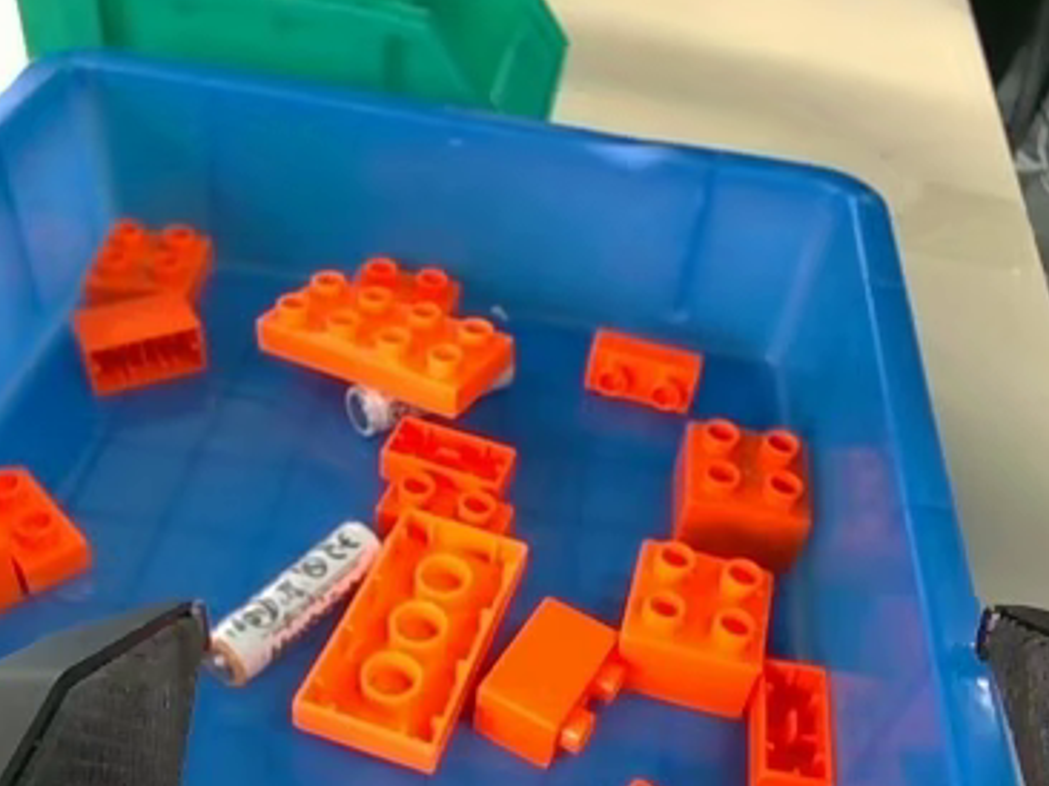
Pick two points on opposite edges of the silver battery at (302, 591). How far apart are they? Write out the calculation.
Real size: about 4.5 cm
Opposite edges: (217, 666), (370, 532)
Size in the image = sqrt((370 - 217)^2 + (666 - 532)^2) = 203 px
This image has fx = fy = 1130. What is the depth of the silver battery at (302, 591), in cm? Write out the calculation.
Distance from the camera = focal length * real size / size in the image = 1130 * 4.5 / 203 = 25.0 cm
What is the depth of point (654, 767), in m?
0.231
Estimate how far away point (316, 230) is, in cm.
32.8
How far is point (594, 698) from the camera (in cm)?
24.0
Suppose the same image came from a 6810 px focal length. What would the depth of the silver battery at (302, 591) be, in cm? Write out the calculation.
Distance from the camera = focal length * real size / size in the image = 6810 * 4.5 / 203 = 151.0 cm
